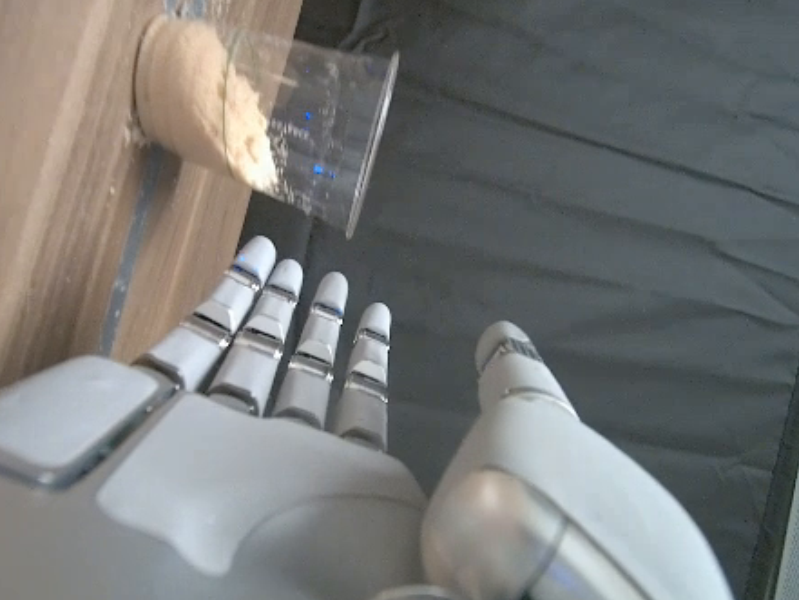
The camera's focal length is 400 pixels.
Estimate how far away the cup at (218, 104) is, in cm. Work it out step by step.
Actual span ≈ 12.4 cm
Opposite edges: (134, 82), (376, 146)
Span in the image = √((376 − 134)² + (146 − 82)²) = 250 px
Depth = focal length × actual span / span in the image = 400 × 12.4 / 250 = 19.8 cm
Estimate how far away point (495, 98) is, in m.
0.548
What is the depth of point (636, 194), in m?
0.568
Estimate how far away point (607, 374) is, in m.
0.571
